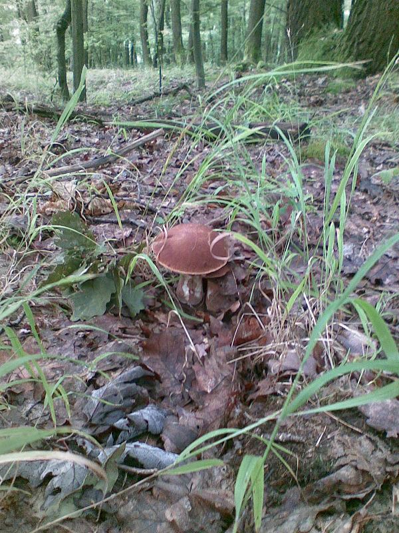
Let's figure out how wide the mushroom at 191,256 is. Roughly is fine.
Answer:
96 mm, roughly.
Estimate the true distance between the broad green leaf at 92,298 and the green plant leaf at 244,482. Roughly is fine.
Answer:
307 mm
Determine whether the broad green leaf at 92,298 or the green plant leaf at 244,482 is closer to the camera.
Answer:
Closer: the green plant leaf
